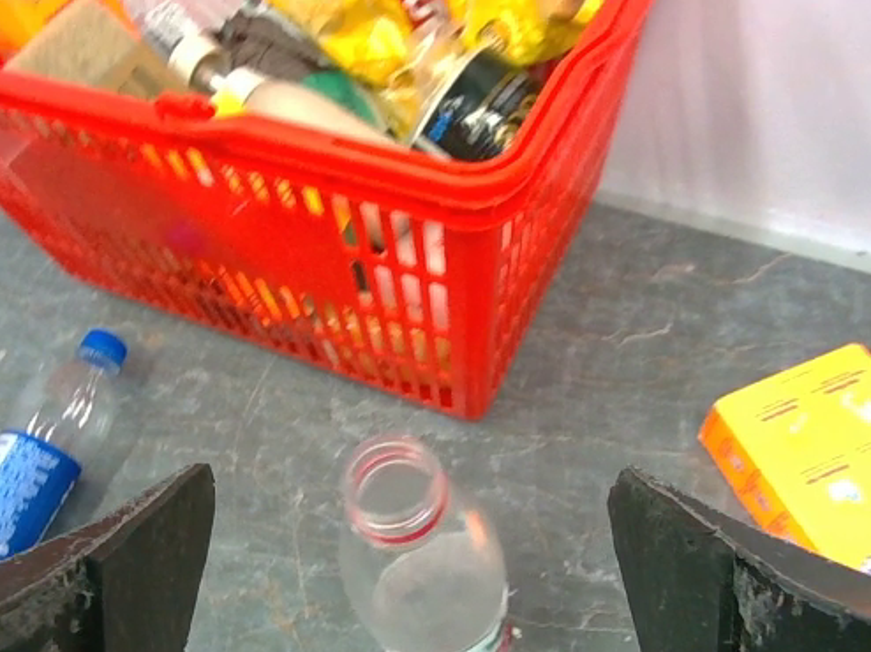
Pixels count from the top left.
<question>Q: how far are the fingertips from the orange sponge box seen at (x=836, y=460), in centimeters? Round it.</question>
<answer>33 cm.</answer>
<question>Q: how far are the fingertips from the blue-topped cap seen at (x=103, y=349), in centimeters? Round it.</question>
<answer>41 cm.</answer>
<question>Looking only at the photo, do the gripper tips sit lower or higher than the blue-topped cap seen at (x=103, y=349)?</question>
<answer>Lower.</answer>
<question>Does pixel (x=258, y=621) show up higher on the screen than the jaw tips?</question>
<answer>No.</answer>
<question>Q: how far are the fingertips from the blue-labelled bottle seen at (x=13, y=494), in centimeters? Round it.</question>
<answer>36 cm.</answer>
